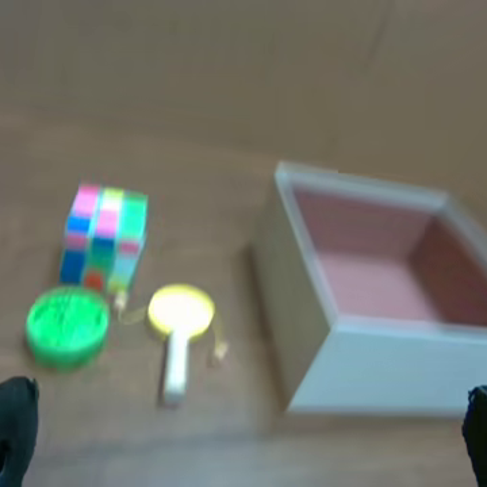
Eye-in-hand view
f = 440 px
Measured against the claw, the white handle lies left.
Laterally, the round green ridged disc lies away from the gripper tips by 12.6cm to the left.
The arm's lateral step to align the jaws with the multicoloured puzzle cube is 11.3cm to the left.
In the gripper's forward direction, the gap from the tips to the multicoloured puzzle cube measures 23.6cm.
